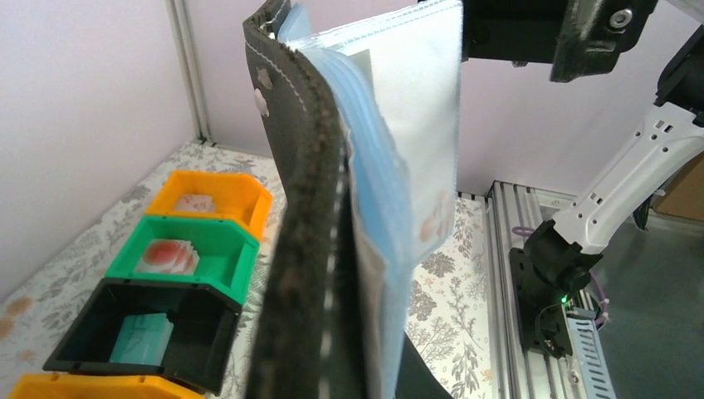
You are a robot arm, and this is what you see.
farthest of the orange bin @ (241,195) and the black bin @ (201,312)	The orange bin.
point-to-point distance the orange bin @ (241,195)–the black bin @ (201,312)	244mm.
